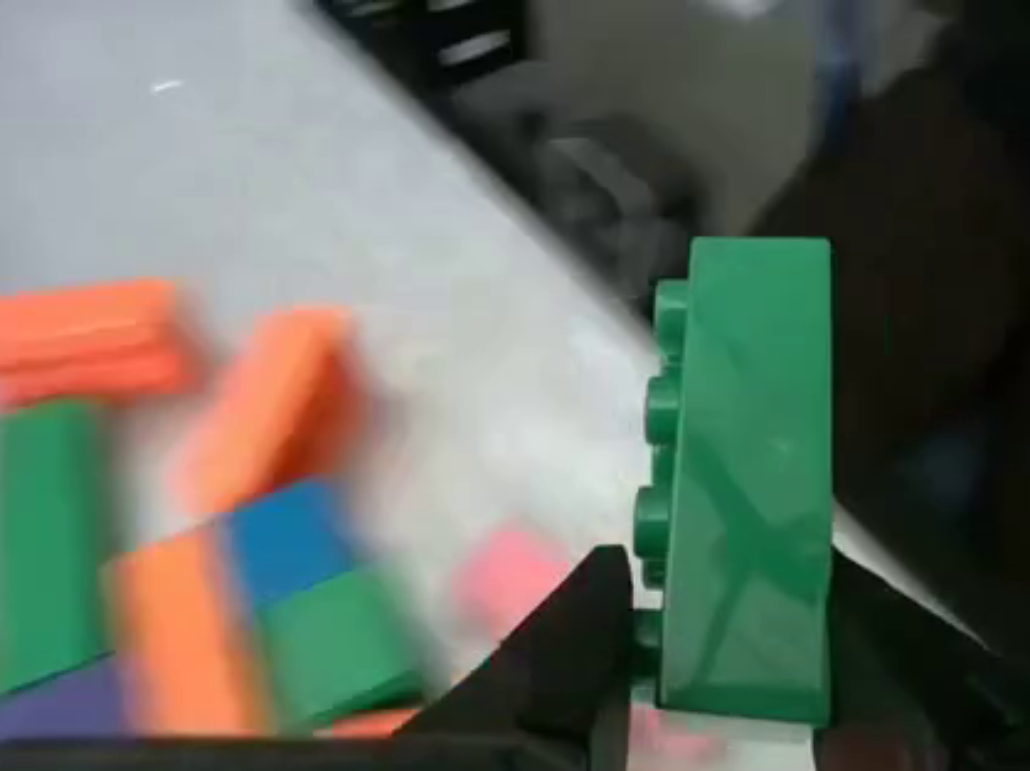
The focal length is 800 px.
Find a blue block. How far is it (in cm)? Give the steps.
Location: (289, 545)
Opposite edges: (234, 566), (333, 522)
Size in the image = √((333 - 234)² + (566 - 522)²) = 108 px
Actual size ≈ 2.6 cm
Depth = focal length × actual size / size in the image = 800 × 2.6 / 108 = 19.3 cm
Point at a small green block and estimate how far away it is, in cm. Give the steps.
Location: (338, 639)
Opposite edges: (270, 668), (405, 628)
Size in the image = √((405 - 270)² + (668 - 628)²) = 141 px
Actual size ≈ 3.1 cm
Depth = focal length × actual size / size in the image = 800 × 3.1 / 141 = 17.6 cm
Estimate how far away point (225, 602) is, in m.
0.205
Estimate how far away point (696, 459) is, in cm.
9.9
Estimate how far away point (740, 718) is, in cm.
8.6
